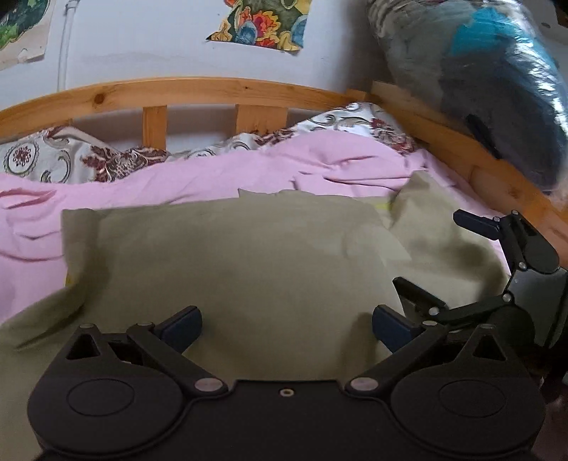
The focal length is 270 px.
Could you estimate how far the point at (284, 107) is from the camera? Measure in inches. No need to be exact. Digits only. 21
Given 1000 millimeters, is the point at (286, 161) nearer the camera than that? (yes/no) yes
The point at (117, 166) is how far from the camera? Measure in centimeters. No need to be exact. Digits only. 36
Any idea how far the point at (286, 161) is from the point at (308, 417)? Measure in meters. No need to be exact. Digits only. 0.42
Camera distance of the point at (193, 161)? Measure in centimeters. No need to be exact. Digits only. 41
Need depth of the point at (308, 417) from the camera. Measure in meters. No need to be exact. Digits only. 0.05
